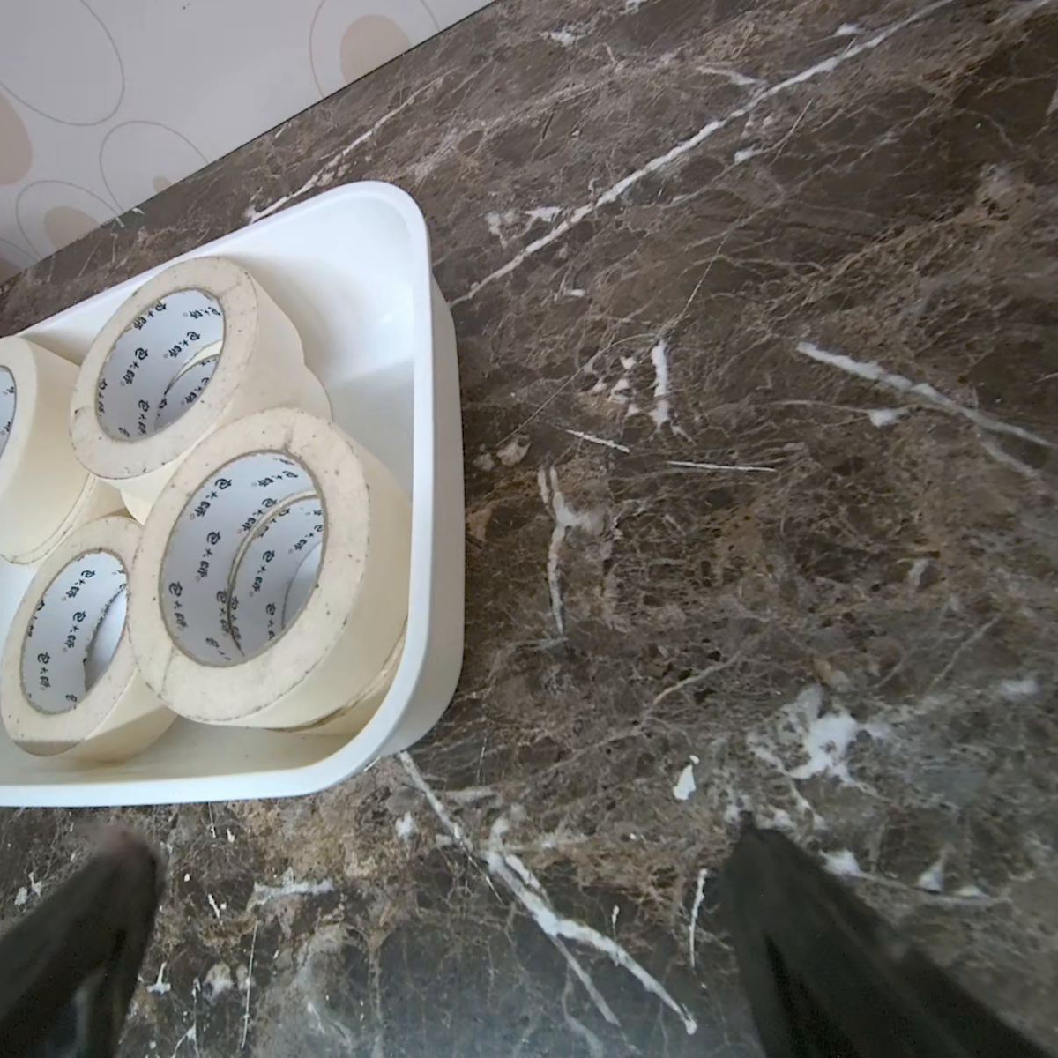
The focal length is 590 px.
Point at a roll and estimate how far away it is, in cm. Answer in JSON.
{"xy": [195, 358], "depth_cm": 33.0}
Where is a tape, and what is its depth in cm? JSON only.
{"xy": [65, 619], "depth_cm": 33.2}
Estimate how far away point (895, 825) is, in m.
0.184
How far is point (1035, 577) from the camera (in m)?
0.188
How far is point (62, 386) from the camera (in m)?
0.327
